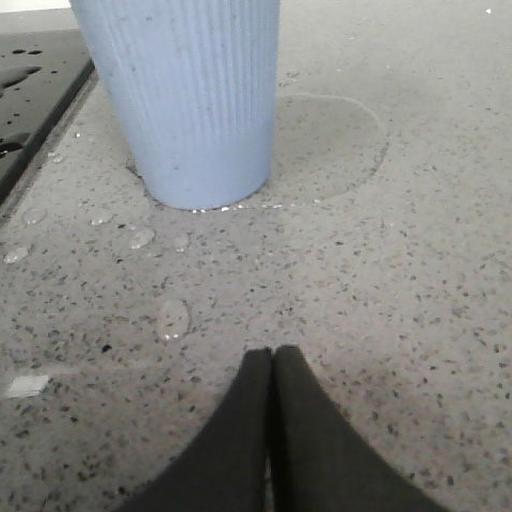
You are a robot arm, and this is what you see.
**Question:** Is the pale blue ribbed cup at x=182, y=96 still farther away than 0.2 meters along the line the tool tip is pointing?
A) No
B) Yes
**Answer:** A)

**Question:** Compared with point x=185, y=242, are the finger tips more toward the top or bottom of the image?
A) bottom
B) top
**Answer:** A)

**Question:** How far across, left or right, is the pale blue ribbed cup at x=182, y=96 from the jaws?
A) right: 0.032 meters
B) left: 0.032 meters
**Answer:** B)

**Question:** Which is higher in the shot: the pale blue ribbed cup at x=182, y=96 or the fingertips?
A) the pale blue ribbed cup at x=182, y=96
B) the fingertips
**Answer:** A)

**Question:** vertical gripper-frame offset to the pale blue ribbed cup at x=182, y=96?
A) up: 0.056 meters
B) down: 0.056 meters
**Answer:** A)

